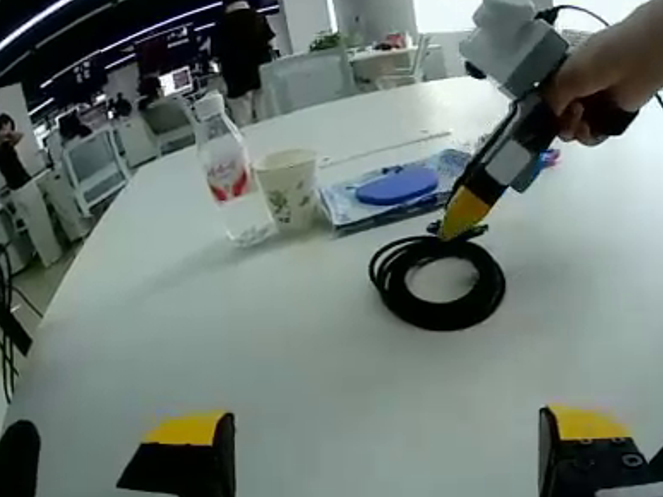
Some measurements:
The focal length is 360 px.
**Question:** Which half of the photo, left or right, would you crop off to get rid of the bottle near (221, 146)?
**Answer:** left

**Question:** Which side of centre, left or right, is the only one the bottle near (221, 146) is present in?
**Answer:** left

